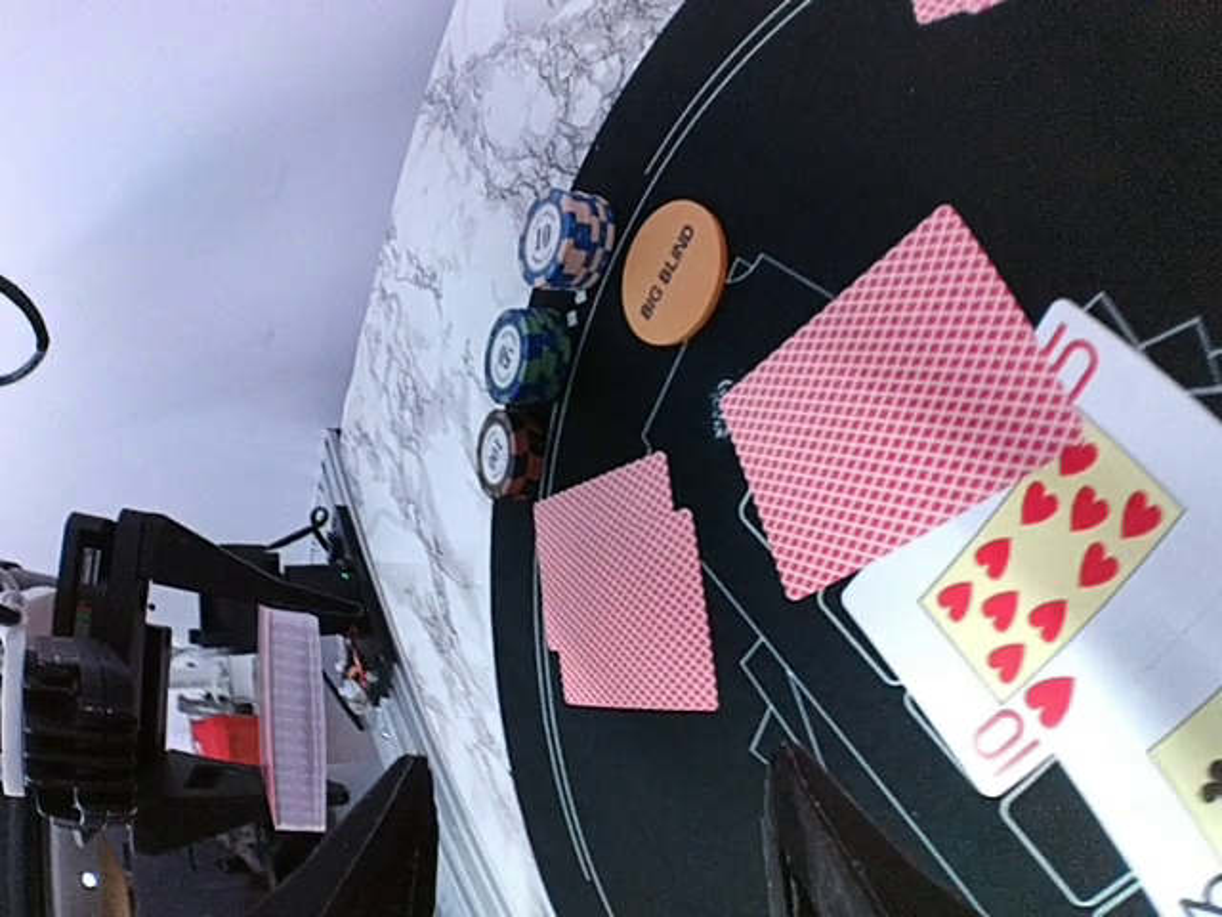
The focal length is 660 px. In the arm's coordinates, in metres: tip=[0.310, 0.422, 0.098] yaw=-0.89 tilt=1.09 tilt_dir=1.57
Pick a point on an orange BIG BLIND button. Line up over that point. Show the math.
Orange BIG BLIND button: pixel (676, 256)
Spot straight below the gripper: (887, 694)
Offset right in the image ≈ -0.063 m
Offset up in the image ≈ 0.128 m
Image right, in the arm's axes = (cos(yaw), sin(yaw)) = (cos(-0.89), sin(-0.89)) = (0.629, -0.777)
Image up, in the arm's axes = (-sin(yaw), cos(yaw)) = (0.777, 0.629)
Move = offset right * image right + offset up * image up = -0.063 * (0.629, -0.777) + 0.128 * (0.777, 0.629) = (0.060, 0.129) m
Goal = tip + move = (0.310, 0.422) + (0.060, 0.129) = (0.370, 0.551) m
Length of the move = sqrt(0.060^2 + 0.129^2) = 0.142 m
Already lined up (within 0.02 m)? 0.142 >= 0.02, so no
